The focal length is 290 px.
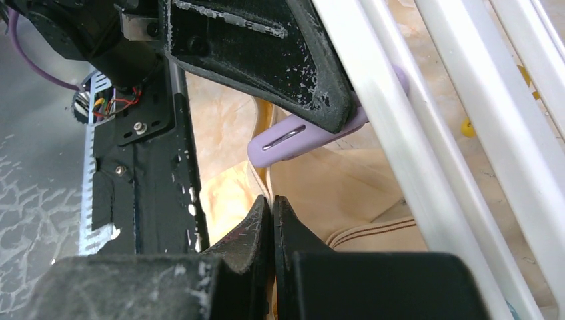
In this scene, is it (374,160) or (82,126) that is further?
(82,126)

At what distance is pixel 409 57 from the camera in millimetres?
84

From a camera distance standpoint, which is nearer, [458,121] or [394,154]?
[394,154]

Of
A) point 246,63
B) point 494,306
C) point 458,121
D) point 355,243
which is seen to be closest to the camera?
point 494,306

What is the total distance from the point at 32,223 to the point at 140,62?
0.210 meters

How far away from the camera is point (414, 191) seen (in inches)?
3.08

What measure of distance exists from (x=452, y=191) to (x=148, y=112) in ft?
1.049

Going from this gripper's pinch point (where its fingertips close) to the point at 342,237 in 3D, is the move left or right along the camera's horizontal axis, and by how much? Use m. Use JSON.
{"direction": "right", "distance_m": 0.048}

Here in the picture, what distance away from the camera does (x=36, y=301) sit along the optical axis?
3.1 cm

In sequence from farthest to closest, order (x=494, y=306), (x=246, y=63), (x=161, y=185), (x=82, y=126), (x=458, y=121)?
(x=82, y=126)
(x=161, y=185)
(x=458, y=121)
(x=246, y=63)
(x=494, y=306)

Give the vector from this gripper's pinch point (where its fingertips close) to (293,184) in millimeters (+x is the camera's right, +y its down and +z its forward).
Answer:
(12, -3, 79)

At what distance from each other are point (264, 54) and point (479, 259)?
91 mm

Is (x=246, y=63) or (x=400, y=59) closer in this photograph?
(x=400, y=59)

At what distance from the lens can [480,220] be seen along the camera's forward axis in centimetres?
7.9

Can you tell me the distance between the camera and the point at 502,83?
81 mm

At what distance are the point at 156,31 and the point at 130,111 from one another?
0.799 ft

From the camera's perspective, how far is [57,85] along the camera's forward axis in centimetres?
40.0

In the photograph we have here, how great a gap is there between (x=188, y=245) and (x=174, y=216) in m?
0.033

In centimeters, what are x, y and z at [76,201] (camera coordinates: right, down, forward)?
(-21.9, 4.1, 30.4)

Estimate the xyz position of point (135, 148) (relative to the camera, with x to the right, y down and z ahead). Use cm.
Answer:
(-16.1, -1.5, 31.4)

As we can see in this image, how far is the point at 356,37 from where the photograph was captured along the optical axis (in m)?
0.081

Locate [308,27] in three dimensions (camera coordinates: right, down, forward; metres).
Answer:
(0.008, -0.041, 0.087)

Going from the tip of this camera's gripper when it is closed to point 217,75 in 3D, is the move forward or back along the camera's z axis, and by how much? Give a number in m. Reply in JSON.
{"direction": "back", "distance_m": 0.031}

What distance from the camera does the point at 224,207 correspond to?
0.808 feet

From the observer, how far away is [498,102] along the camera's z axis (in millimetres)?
82

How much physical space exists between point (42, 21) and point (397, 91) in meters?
0.307

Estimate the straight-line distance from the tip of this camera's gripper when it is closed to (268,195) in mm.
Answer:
9
